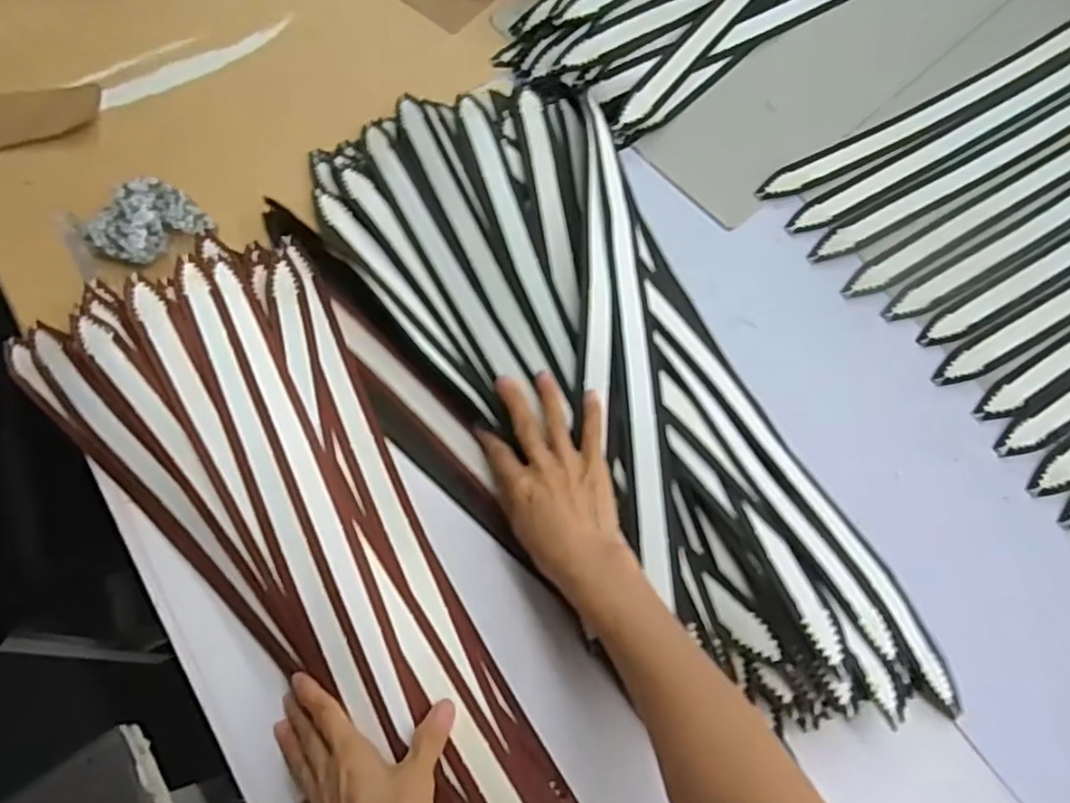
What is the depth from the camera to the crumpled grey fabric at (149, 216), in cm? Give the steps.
Edges: (90, 248), (188, 196)
Physical span parallel to the image plane ≈ 10.1 cm
Span in pixels = √((188 - 90)² + (248 - 196)²) = 111 px
Focal length ≈ 690 px
Depth = focal length × physical span / span in pixels = 690 × 10.1 / 111 = 62.8 cm
